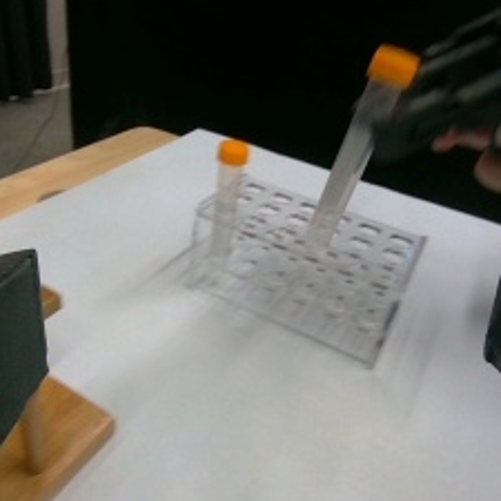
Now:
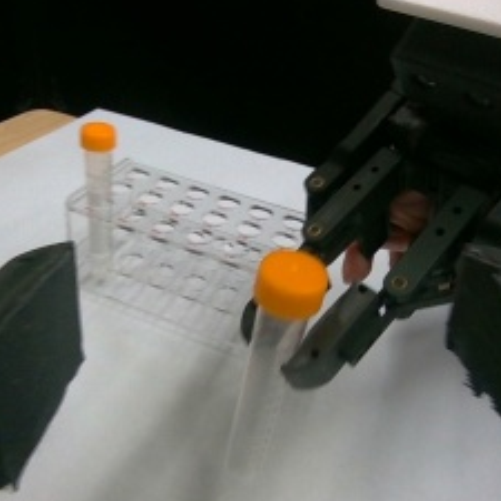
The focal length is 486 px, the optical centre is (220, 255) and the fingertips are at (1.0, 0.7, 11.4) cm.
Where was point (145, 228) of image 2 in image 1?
[265, 235]
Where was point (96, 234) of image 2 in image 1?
[217, 239]
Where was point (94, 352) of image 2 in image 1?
[210, 345]
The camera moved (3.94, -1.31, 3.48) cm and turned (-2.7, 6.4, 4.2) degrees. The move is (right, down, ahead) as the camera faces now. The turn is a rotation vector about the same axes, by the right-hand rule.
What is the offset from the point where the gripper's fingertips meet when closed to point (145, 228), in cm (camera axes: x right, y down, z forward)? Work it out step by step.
Same point in image 1: (265, 235)
Lens distortion: small
Without the rotation = (265, 235) rotated by (2.7, -6.4, -4.2) degrees = (208, 211)
Shift in x = 208 - 145 = 63 px
Pixels from centre = 208 - 220 = -12 px
Depth = (focal length * move right - pixels from centre * move ahead) / shift = (486 * 3.94 - (-12) * 3.48) / 63 = (1914.84 - (-41.76)) / 63 = 1956.6 / 63 = 31.1 cm
Right of the camera = (x - centre x) * depth / focal length = (145 - 220) * 31.1 / 486 = -4.8 cm
Down from the camera = (y - centre y) * depth / focal length = (228 - 255) * 31.1 / 486 = -1.7 cm
From the fingertips = (right, down, depth) - fingertips = (-4.8, -1.7, 31.1) - (1.0, 0.7, 11.4) = (-5.8, -2.4, 19.7) cm
Between the fingers? no
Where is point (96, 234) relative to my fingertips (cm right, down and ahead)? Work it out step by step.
Same point in image 1: (217, 239)
Lens distortion: small
Without the rotation = (217, 239) rotated by (2.7, -6.4, -4.2) degrees = (160, 218)
Shift in x = 160 - 96 = 64 px
Pixels from centre = 160 - 220 = -60 px
Depth = (focal length * move right - pixels from centre * move ahead) / shift = (486 * 3.94 - (-60) * 3.48) / 64 = (1914.84 - (-208.8)) / 64 = 2123.64 / 64 = 33.2 cm
Right of the camera = (x - centre x) * depth / focal length = (96 - 220) * 33.2 / 486 = -8.5 cm
Down from the camera = (y - centre y) * depth / focal length = (234 - 255) * 33.2 / 486 = -1.4 cm
From the fingertips = (right, down, depth) - fingertips = (-8.5, -1.4, 33.2) - (1.0, 0.7, 11.4) = (-9.5, -2.1, 21.8) cm
Between the fingers? no
